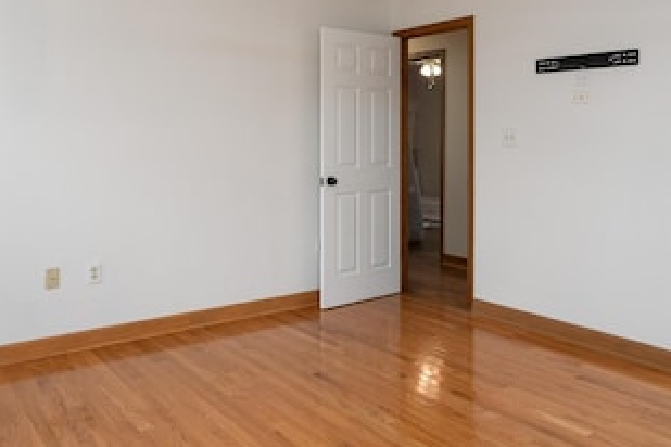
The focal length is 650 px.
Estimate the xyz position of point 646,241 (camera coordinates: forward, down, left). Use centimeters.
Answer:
(356, 10, -175)

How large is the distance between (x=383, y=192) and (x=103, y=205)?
212cm

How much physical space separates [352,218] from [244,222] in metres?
0.85

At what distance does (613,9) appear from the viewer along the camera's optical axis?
3.56m

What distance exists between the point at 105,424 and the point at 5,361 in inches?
45.5

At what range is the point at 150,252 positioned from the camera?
4.30 metres

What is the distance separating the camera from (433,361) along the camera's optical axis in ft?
12.4

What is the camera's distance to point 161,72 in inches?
165

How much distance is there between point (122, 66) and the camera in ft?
13.2

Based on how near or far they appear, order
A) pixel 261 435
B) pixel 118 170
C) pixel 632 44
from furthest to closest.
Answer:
pixel 118 170 → pixel 632 44 → pixel 261 435

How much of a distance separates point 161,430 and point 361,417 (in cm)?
87

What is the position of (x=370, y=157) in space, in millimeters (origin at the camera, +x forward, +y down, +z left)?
(5064, -538, -284)

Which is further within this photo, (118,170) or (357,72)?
(357,72)

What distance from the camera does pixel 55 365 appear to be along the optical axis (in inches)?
151

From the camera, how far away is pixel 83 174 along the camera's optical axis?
401 cm

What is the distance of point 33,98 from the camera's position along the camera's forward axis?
3790mm

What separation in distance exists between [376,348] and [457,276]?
210 cm

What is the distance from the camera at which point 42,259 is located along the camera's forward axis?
3940 mm

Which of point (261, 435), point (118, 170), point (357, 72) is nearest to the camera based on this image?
point (261, 435)

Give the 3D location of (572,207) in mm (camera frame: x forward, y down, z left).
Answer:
(3945, -110, -1479)

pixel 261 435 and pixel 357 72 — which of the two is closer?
pixel 261 435

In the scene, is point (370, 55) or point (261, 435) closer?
point (261, 435)

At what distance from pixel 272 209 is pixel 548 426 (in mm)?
2522
